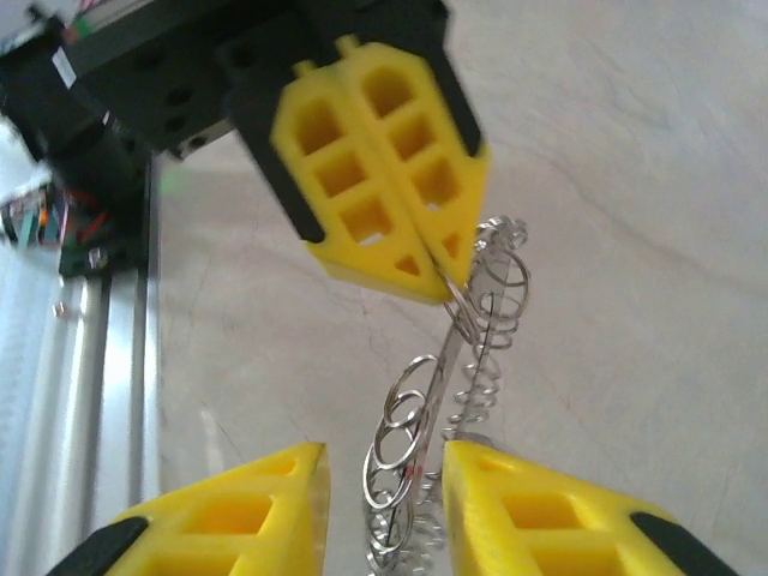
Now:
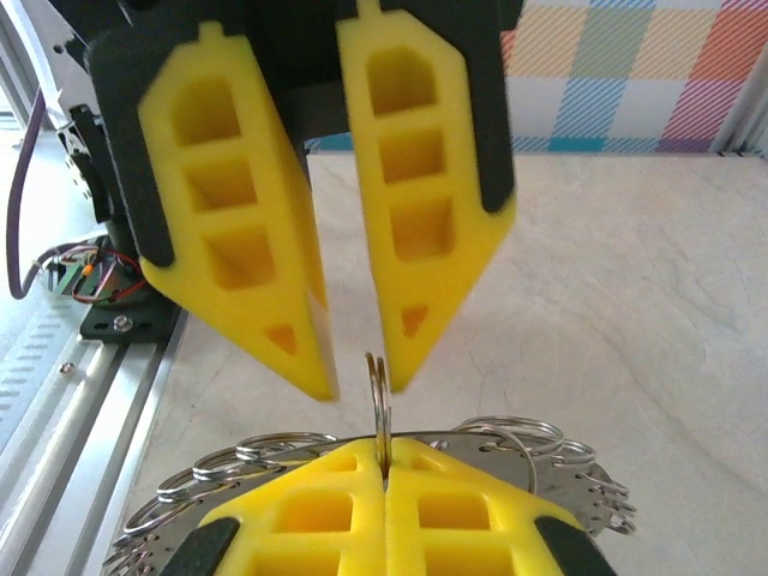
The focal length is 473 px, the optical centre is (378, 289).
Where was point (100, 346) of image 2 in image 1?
[84, 283]
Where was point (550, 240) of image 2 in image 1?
[488, 82]
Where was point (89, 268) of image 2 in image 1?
[44, 216]
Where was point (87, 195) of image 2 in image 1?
[12, 140]
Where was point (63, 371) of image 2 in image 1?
[58, 312]
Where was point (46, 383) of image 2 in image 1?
[47, 328]
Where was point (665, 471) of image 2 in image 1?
[615, 265]
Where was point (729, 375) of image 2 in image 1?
[664, 171]
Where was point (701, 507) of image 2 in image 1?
[647, 285]
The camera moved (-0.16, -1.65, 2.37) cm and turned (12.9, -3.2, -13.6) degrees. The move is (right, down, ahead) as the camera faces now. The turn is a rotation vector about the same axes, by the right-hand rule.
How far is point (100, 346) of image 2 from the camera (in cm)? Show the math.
Match in image 1: (84, 283)
Lens distortion: small
Corrected for the turn = (84, 283) rotated by (-12.9, 3.2, 13.6) degrees = (115, 323)
Parallax in y = 323 - 346 = -23 px
Pixels from centre = 323 - 289 = 34 px
Depth = (focal length * move down - pixels from centre * move ahead) / parallax = (473 * (-1.65) - 34 * 2.37) / (-23) = (-780.45 - 80.58) / (-23) = -861.03 / (-23) = 37.4 cm
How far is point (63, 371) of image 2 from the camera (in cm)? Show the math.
Match in image 1: (58, 312)
Lens distortion: small
Corrected for the turn = (58, 312) rotated by (-12.9, 3.2, 13.6) degrees = (81, 345)
Parallax in y = 345 - 371 = -26 px
Pixels from centre = 345 - 289 = 56 px
Depth = (focal length * move down - pixels from centre * move ahead) / parallax = (473 * (-1.65) - 56 * 2.37) / (-26) = (-780.45 - 132.72) / (-26) = -913.17 / (-26) = 35.1 cm
